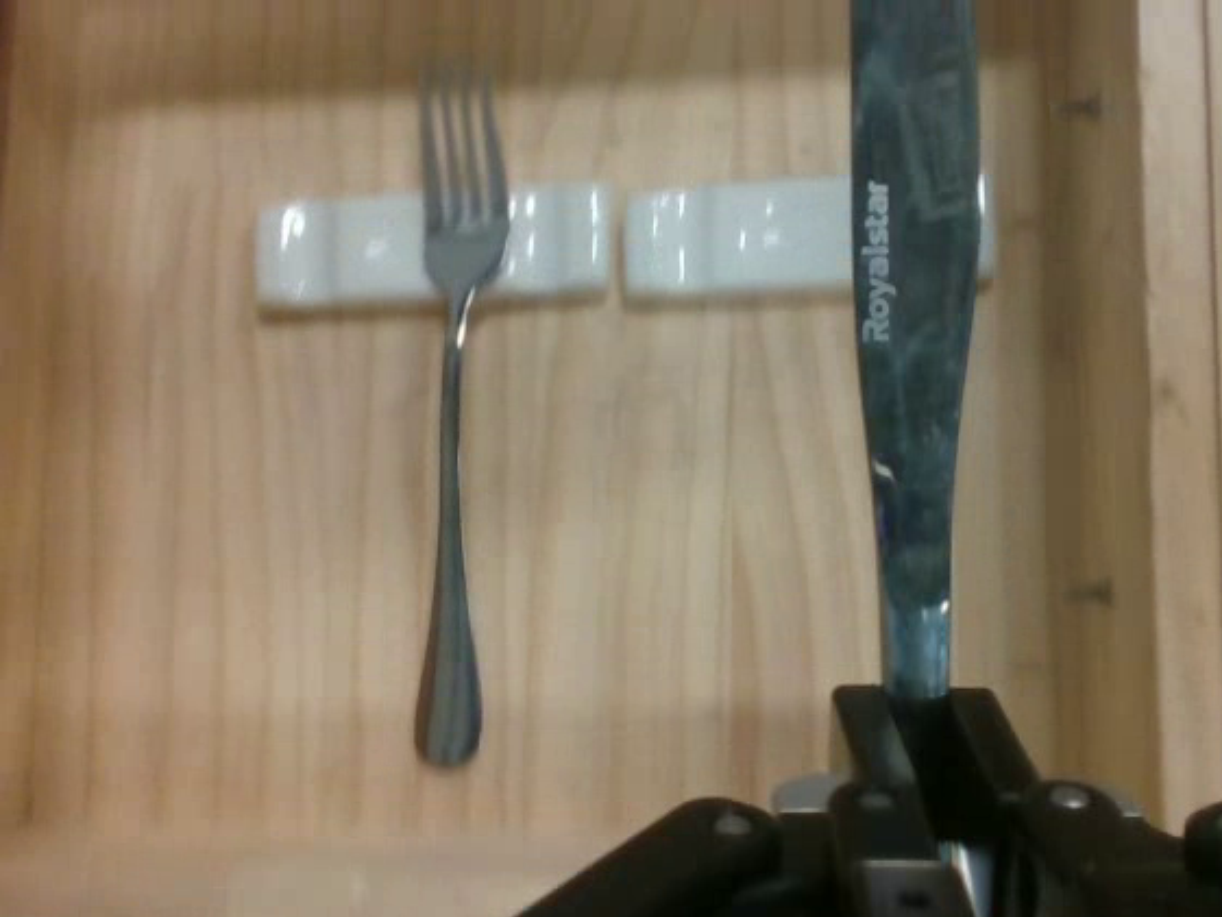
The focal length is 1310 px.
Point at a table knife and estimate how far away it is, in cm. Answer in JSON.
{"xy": [911, 327], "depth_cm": 17.7}
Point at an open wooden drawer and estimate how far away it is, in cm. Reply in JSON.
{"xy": [1135, 436], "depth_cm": 32.9}
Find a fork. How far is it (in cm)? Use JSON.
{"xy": [449, 676], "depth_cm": 41.3}
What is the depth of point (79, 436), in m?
0.436
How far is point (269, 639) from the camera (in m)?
0.421
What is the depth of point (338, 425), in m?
0.427
